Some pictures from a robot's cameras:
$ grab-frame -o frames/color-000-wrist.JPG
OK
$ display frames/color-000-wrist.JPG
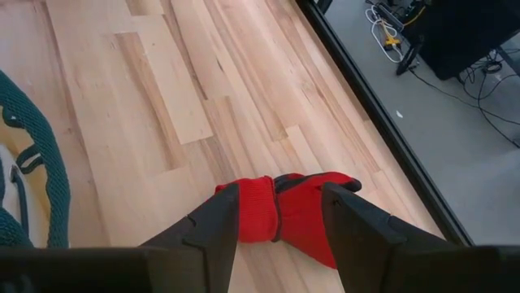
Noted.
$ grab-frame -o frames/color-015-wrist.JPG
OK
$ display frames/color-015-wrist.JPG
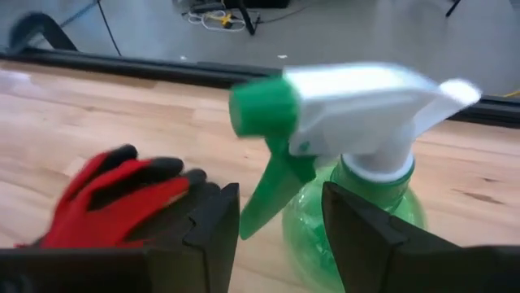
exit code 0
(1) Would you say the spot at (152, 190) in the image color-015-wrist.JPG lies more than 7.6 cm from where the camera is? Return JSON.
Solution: {"estimate": true}
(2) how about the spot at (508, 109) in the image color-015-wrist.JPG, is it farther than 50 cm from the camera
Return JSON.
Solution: {"estimate": false}
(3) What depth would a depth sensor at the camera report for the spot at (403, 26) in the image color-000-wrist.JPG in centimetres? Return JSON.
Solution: {"estimate_cm": 210.6}
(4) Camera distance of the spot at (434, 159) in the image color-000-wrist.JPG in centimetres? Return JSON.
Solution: {"estimate_cm": 167.7}
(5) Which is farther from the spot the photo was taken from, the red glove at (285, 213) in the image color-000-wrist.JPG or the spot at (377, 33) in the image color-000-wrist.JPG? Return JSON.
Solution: {"estimate": "spot at (377, 33) in the image color-000-wrist.JPG"}
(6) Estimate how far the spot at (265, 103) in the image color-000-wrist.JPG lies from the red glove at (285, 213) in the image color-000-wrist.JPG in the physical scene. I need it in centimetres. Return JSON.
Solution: {"estimate_cm": 16.6}
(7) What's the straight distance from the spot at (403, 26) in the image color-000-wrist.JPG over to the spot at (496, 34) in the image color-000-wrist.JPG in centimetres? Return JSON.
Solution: {"estimate_cm": 59.3}
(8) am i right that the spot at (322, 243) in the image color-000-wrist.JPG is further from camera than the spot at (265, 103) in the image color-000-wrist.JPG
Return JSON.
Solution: {"estimate": false}
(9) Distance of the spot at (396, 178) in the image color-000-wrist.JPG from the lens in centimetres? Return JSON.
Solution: {"estimate_cm": 38.7}
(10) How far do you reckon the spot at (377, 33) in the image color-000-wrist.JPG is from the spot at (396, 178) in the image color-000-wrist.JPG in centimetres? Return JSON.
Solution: {"estimate_cm": 205.5}
